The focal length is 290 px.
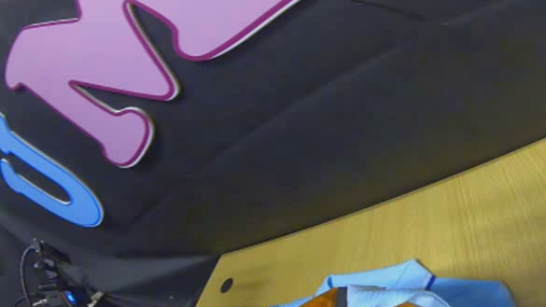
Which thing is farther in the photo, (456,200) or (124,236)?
(124,236)

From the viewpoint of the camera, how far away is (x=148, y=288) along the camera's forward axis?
62.3 cm

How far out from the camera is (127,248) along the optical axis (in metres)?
0.578

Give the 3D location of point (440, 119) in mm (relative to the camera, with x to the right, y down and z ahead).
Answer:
(169, -45, 255)

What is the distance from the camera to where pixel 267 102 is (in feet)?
0.901

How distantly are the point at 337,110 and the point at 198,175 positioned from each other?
212 millimetres

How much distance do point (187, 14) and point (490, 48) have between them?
0.888 ft

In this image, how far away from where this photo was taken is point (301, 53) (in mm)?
229

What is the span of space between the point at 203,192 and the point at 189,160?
7.2 cm

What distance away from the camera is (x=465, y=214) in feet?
0.912

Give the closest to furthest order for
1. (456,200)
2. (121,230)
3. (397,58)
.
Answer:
(397,58)
(456,200)
(121,230)

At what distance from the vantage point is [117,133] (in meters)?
0.329

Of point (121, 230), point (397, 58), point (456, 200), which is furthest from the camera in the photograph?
point (121, 230)

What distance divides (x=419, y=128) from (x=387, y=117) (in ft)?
0.132

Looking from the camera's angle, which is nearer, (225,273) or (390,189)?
(390,189)

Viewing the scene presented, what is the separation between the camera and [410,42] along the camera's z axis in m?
0.201

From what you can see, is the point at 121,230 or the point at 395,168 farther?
the point at 121,230

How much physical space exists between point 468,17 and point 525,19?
63mm

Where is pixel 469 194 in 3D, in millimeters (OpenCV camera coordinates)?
(247, 55, 294)

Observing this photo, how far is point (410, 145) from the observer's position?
0.289m

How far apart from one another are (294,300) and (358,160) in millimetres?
264

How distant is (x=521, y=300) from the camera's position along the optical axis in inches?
5.68

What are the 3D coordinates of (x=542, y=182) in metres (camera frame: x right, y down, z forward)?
(0.304, 0.027, 0.210)
